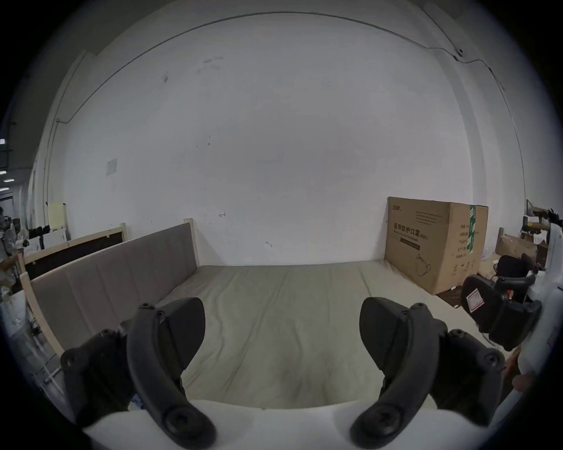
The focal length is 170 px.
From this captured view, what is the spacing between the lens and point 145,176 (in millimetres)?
1106

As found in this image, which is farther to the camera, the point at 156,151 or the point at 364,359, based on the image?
the point at 156,151

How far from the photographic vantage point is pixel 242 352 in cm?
44.5

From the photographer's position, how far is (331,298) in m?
0.738

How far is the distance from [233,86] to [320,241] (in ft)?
4.556

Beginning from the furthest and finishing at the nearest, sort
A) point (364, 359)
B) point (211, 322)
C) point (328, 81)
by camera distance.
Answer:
1. point (328, 81)
2. point (211, 322)
3. point (364, 359)

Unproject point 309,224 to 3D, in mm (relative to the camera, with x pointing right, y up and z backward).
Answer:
(193, 7, -1150)

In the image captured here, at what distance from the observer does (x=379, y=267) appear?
1022 mm

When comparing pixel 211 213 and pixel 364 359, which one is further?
pixel 211 213

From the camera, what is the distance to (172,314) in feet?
0.198

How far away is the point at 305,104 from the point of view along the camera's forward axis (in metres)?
1.001

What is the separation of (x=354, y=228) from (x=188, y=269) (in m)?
1.227

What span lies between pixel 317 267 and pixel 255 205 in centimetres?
61.2

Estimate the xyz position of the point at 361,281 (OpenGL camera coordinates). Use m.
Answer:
(0.469, -0.327, -0.874)

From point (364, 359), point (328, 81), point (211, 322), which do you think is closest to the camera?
point (364, 359)

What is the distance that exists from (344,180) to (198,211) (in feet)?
3.559

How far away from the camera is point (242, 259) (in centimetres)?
120.2

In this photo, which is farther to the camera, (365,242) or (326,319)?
(365,242)

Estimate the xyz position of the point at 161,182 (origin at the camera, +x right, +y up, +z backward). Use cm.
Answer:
(-98.9, 35.4, -111.6)

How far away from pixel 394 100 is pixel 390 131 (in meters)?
0.351

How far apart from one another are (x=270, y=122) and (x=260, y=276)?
1.060 meters

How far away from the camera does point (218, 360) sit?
1.302ft

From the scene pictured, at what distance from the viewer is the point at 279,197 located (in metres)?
1.124
